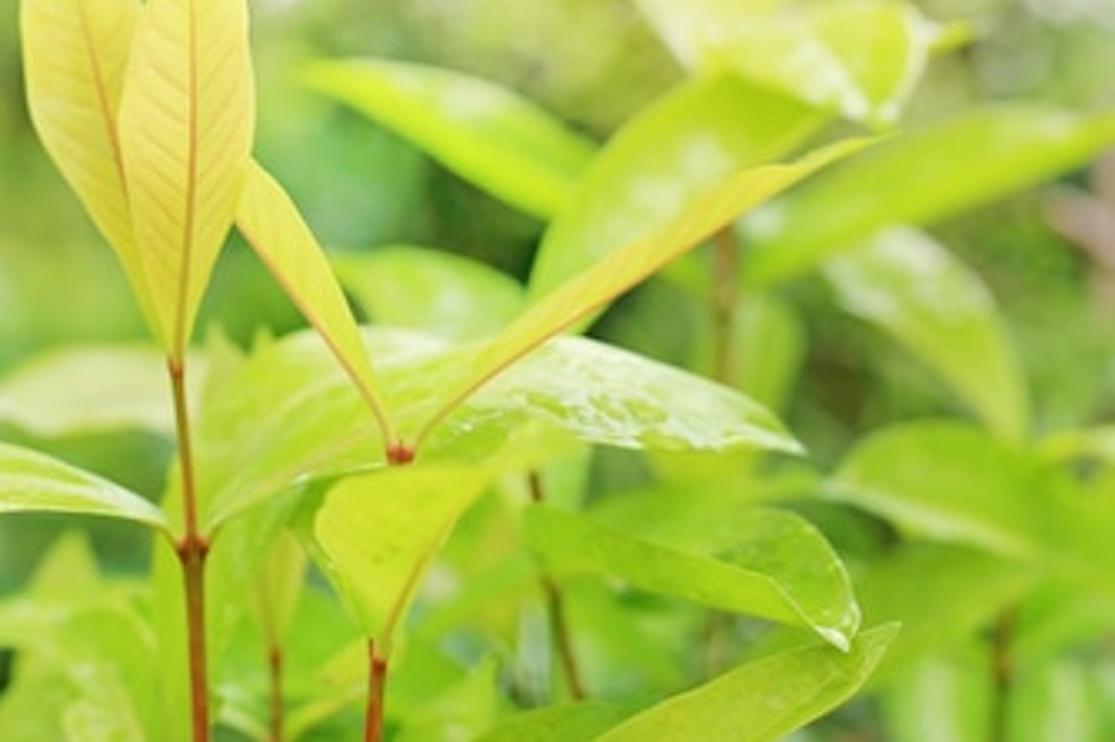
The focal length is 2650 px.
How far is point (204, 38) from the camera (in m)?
0.281
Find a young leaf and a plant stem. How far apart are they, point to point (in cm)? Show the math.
Young leaf: at (188, 121), depth ≈ 28.3 cm
Plant stem: at (557, 610), depth ≈ 35.4 cm
Difference across the image ≈ 7.7 cm
Depth difference = 35.4 − 28.3 = 7.1 cm
Straight-line distance = √(difference across the image² + depth difference²) = √(7.7² + 7.1²) = 10.5 cm
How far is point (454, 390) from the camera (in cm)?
29.5
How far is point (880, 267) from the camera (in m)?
0.444
